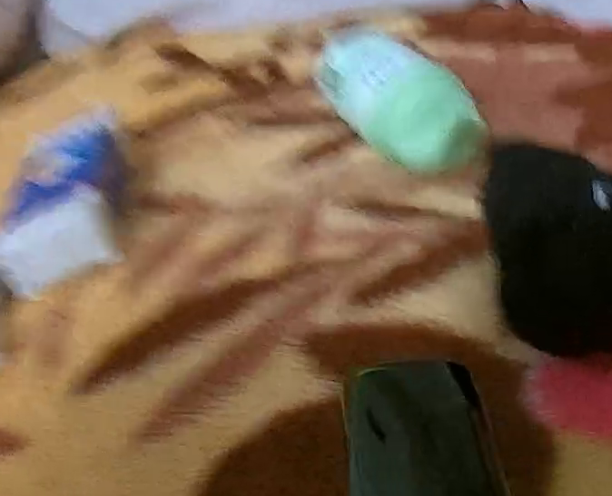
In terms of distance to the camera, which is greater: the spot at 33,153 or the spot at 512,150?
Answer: spot at 33,153
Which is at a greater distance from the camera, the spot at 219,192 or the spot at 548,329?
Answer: spot at 219,192
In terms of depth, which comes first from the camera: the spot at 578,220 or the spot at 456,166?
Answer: spot at 578,220
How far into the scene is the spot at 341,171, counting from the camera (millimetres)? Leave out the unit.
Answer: 245
